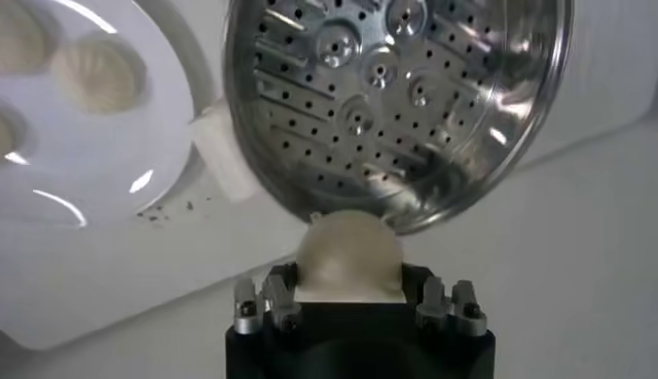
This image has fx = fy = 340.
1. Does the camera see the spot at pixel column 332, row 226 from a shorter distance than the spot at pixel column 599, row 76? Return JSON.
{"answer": true}
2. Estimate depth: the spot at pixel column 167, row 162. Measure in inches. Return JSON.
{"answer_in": 17.5}
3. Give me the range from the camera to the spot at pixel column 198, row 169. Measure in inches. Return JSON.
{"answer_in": 18.5}
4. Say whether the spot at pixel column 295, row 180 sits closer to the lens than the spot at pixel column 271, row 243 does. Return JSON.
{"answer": true}
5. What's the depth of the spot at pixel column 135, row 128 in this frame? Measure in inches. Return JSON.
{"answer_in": 16.6}
